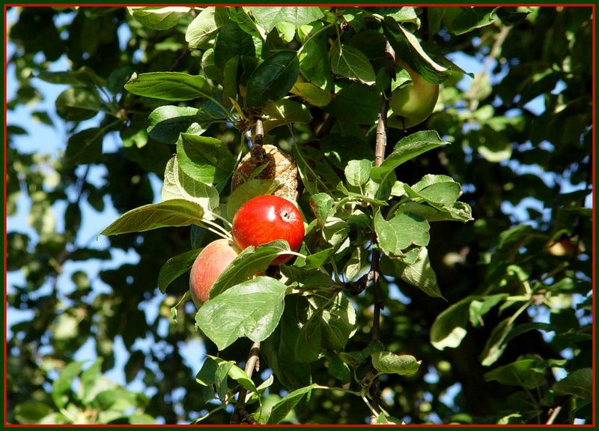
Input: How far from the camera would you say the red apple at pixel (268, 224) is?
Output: about 85.1 centimeters
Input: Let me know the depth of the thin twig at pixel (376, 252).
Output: about 89.4 centimeters
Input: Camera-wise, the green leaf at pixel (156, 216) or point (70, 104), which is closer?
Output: the green leaf at pixel (156, 216)
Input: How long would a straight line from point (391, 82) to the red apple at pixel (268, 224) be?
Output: about 19.4 centimeters
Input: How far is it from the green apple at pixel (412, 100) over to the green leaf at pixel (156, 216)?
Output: about 27.1 centimeters
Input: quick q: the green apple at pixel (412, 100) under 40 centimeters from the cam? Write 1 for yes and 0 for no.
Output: 0
